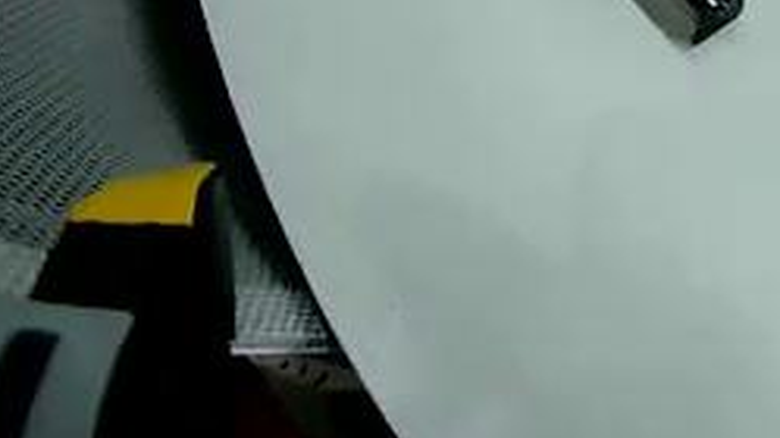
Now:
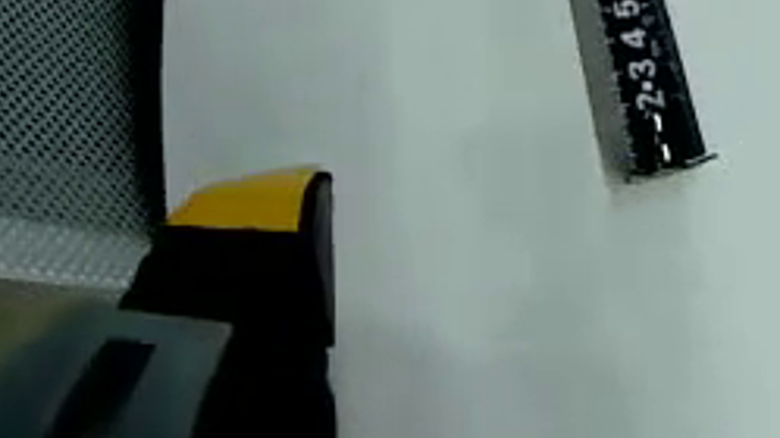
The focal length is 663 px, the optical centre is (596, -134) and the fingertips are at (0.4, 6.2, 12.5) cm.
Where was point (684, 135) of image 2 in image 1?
out of view
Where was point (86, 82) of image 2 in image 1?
[144, 138]
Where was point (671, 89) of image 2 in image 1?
out of view
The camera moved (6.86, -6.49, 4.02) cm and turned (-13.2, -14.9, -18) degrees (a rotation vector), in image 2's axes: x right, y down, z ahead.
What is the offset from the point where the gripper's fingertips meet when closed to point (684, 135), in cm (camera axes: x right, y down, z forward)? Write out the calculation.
In image 1: out of view, so can't triangulate
Estimated depth ≈ 17.7 cm
Right of the camera ≈ 2.5 cm
Down from the camera ≈ 7.7 cm
From the fingertips = (right, down, depth) − fingertips = (2.5, 7.7, 17.7) − (0.4, 6.2, 12.5) = (2.1, 1.5, 5.2) cm
If I closed now, would that point be between the fingertips? no
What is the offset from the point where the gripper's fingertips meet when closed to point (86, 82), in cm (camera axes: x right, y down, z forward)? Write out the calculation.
In image 1: (144, 138)
Lens distortion: too large to triangulate
Estimated depth ≈ 17.2 cm
Right of the camera ≈ -17.9 cm
Down from the camera ≈ 7.6 cm
From the fingertips = (right, down, depth) − fingertips = (-17.9, 7.6, 17.2) − (0.4, 6.2, 12.5) = (-18.3, 1.4, 4.7) cm
If I closed now, would that point be between the fingertips? no
